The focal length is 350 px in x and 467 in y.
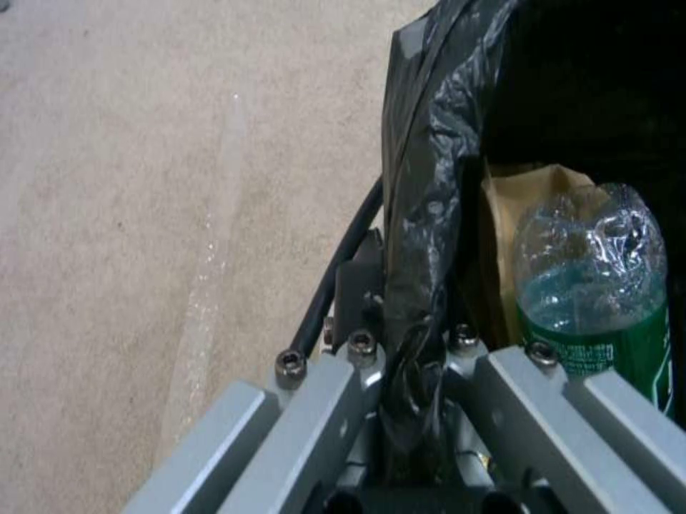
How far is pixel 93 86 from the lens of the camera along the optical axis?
725 millimetres

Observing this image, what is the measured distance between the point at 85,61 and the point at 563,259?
95.7cm

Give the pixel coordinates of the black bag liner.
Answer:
(418,213)

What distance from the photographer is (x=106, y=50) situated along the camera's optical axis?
2.538 ft

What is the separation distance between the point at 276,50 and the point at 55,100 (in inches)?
18.57

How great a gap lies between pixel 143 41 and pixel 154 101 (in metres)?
0.174

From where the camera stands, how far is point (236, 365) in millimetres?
440

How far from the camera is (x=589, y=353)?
150 mm

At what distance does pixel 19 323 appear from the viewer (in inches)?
20.14

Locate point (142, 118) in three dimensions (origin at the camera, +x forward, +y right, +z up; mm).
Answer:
(661, -377, 200)

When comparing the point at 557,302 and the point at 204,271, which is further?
the point at 204,271

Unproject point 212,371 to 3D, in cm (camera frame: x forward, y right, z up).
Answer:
(44.2, -16.2, -10.6)

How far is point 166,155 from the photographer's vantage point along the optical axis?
0.612 m

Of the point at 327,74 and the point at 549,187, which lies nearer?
the point at 549,187

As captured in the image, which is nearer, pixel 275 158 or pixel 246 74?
pixel 275 158

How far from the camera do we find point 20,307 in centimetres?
52.3

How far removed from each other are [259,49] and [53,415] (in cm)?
57.0

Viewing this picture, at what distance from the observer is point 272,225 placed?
0.519m
